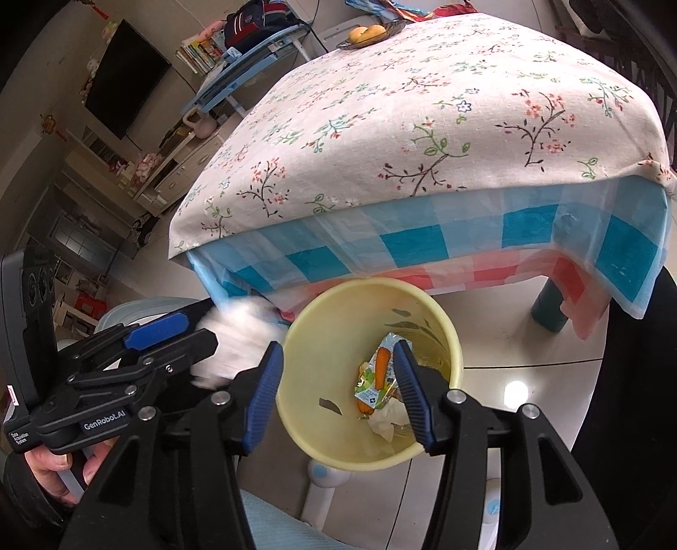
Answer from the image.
**Say the depth of the spot at (116, 273). Use m.**
2.760

**Estimate the distance from the camera to the dark teal table leg at (550, 306). Use m.**
0.315

**distance camera the small printed packet at (374, 380)
Use m.**
0.404

**farther from camera: the spot at (216, 424) or the spot at (293, 195)?**
spot at (293, 195)

**How much distance separates the camera from the spot at (389, 178) in m?**
0.155

**Estimate depth: the spot at (215, 304). Use m.**
0.317

**Does the camera see the spot at (282, 87) at a greater distance than the spot at (541, 229)? Return a boolean.**
true

